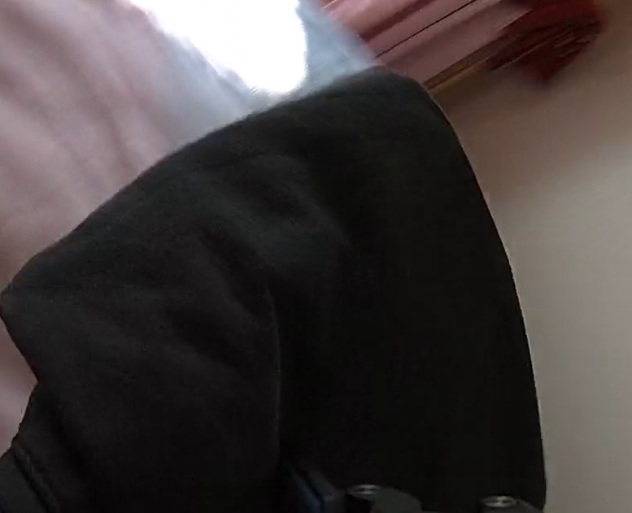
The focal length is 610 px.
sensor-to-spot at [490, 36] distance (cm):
194
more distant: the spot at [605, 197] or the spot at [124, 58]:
spot at [605, 197]
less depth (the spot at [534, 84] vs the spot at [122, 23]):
spot at [122, 23]
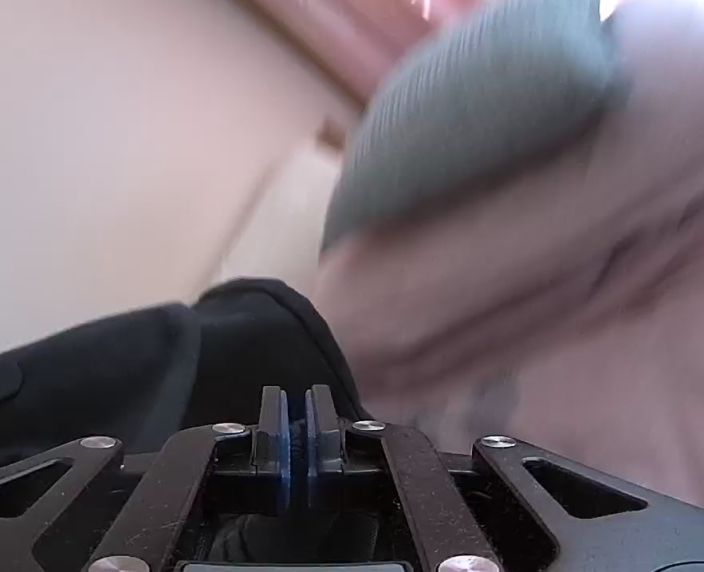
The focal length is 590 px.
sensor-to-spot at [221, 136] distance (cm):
142
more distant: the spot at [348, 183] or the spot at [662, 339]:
spot at [348, 183]
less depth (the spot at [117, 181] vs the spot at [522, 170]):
spot at [522, 170]
